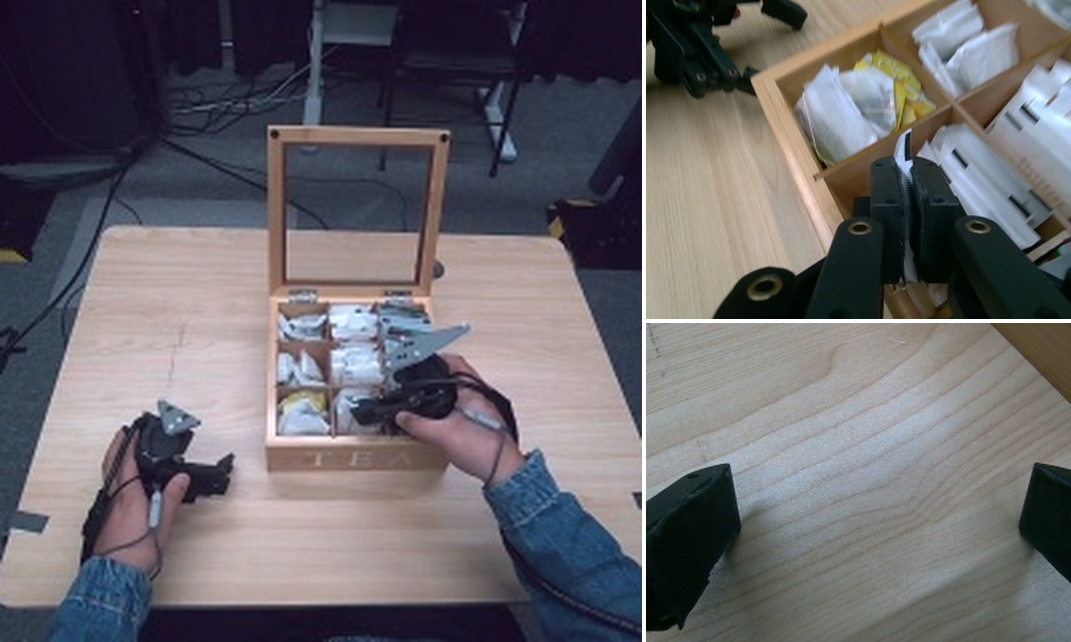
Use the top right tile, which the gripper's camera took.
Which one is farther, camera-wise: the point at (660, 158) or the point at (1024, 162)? The point at (660, 158).
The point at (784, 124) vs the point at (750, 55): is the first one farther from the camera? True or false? False.
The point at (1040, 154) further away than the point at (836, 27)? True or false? False.
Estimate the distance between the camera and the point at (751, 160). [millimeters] About 240 mm.
